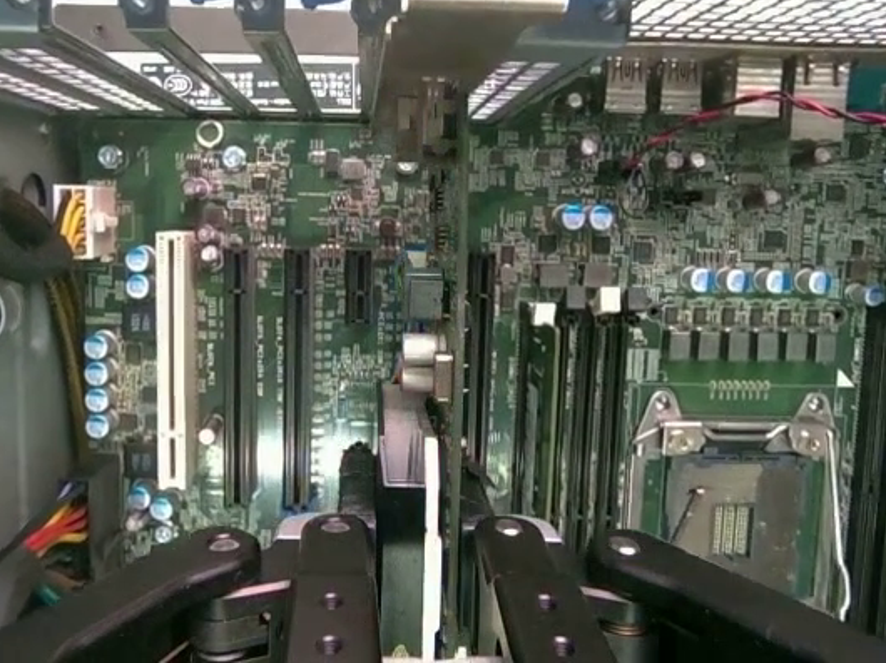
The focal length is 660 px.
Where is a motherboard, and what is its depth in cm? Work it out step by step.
Pixel: (666, 299)
Edges: (87, 300), (865, 362)
Span in pixels = √((865 - 87)² + (362 - 300)²) = 780 px
Actual span ≈ 27.5 cm
Depth = focal length · actual span / span in pixels = 660 · 27.5 / 780 = 23.3 cm
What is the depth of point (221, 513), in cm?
23.2
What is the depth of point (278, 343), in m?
0.228
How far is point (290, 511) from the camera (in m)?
0.231
